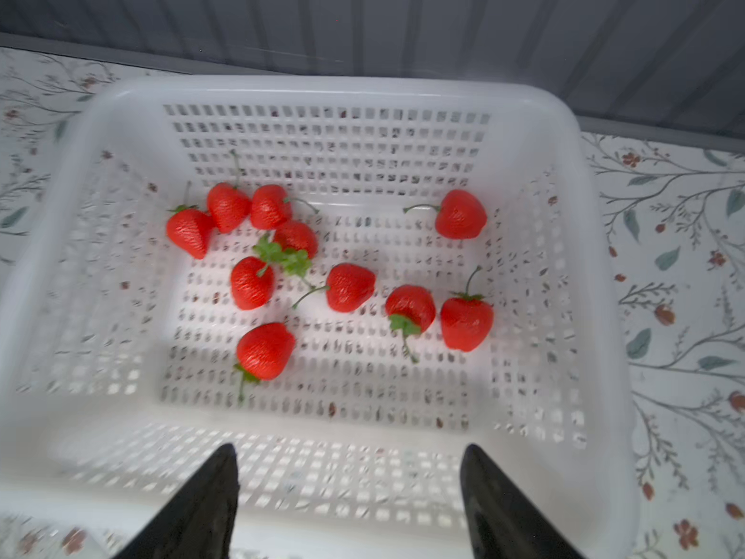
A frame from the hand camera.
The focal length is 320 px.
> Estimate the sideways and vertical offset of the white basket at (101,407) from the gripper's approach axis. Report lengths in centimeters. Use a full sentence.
To center the white basket at (101,407) on the tool axis, the gripper moves 18.8 cm left and 9.8 cm down.
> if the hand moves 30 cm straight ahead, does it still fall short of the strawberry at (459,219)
No.
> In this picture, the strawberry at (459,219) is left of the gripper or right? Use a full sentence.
To line up with the strawberry at (459,219), the gripper must shift right.
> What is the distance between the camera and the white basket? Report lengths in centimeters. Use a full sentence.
The depth of the white basket is 23.9 cm.
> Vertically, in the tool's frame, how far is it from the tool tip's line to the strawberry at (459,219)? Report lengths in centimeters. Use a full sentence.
Seen from the wrist camera, the strawberry at (459,219) sits off the gripper axis vertically, at 1.0 cm up.
